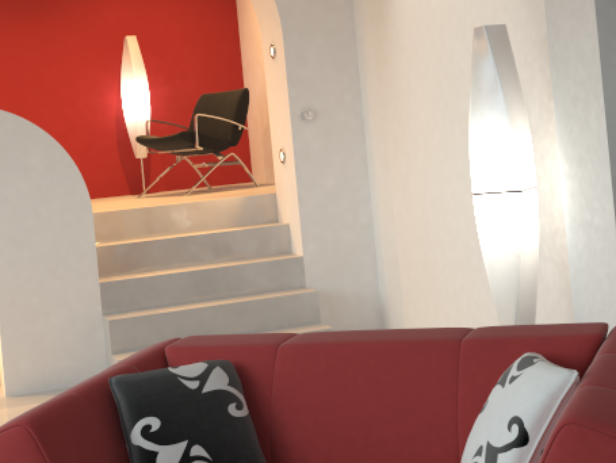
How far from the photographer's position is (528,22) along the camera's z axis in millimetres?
5576

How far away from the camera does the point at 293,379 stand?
3.75 meters

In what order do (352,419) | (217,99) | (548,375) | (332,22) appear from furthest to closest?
(217,99) → (332,22) → (352,419) → (548,375)

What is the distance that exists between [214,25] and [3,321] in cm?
419

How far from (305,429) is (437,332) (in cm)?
50

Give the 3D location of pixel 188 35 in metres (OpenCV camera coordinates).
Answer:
(-1.05, -1.72, 10.52)

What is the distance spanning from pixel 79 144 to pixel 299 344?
22.5 feet

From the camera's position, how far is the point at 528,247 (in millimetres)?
5189

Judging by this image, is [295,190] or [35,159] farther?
[295,190]

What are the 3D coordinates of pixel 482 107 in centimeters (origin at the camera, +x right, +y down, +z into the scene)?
(76, -54, 516)

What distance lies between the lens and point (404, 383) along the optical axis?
11.8 ft

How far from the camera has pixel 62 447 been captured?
3378mm

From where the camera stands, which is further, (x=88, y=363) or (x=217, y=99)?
(x=217, y=99)

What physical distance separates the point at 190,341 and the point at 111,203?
5161 millimetres

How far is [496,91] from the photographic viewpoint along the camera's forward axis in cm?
512

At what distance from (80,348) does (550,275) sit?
308cm

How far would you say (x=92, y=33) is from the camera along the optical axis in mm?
10276

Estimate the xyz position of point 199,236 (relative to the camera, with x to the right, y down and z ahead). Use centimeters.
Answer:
(-70, 3, 784)

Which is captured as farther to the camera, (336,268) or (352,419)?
(336,268)

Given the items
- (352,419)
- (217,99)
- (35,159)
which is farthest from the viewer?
(217,99)

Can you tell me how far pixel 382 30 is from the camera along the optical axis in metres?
7.36

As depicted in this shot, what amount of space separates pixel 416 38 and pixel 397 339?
11.5ft

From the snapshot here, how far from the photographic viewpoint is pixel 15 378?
7.29 metres
